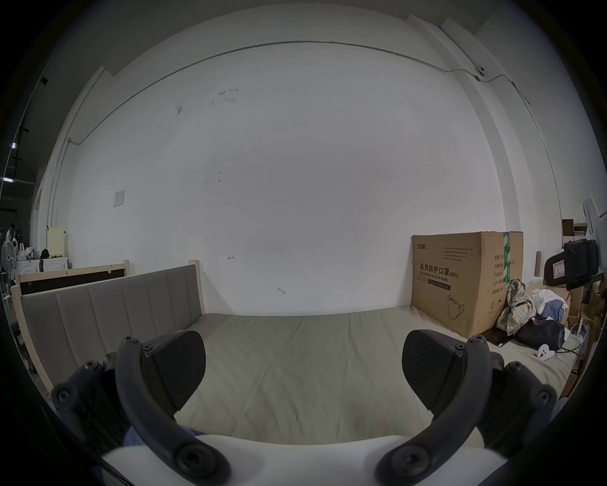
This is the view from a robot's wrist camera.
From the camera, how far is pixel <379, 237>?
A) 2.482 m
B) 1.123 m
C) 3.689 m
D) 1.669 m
B) 1.123 m
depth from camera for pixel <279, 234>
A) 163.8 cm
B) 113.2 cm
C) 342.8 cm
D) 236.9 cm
B) 113.2 cm
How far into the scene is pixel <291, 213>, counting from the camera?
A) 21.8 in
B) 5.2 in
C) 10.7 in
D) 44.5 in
D) 44.5 in
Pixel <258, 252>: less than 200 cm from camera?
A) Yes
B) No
A) Yes
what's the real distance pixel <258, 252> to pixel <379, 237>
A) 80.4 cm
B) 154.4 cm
A) 80.4 cm
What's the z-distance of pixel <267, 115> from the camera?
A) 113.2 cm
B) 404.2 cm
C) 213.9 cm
A) 113.2 cm
